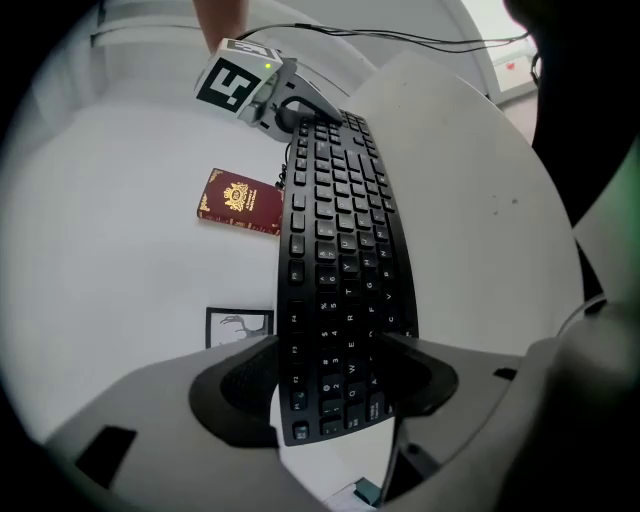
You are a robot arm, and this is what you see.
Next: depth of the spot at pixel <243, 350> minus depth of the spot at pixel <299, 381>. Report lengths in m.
around -0.023 m

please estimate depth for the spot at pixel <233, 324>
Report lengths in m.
around 0.393 m

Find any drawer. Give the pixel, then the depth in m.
not in the image

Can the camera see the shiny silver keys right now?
no

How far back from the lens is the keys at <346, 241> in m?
around 0.118 m

